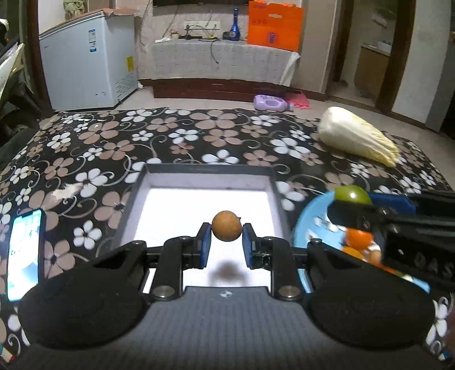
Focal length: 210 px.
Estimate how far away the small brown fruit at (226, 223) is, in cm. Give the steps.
True size ≈ 2.3 cm
Edge pixels: (226, 210), (226, 241)
Apparent size = 241 - 210 = 31 px
Distance from the camera = focal length × true size / apparent size = 210 × 2.3 / 31 = 15.6 cm
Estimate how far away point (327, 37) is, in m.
1.56
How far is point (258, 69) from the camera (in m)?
1.53
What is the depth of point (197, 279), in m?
0.20
